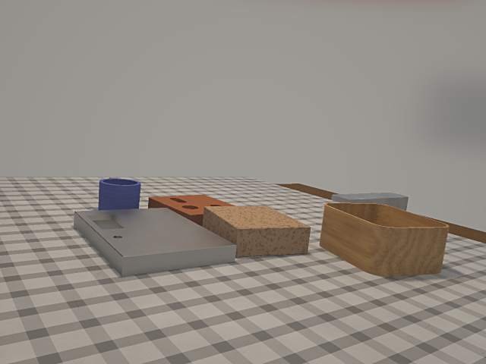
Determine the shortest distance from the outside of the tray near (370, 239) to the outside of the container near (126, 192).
approximately 236 mm

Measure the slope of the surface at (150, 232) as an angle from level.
approximately 0°

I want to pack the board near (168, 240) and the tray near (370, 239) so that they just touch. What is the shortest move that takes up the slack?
approximately 122 mm

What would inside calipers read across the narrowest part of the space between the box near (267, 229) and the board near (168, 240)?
approximately 6 mm

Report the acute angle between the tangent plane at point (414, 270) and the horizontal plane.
approximately 90°

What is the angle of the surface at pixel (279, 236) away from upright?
approximately 0°

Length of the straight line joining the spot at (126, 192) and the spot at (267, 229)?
approximately 200 mm

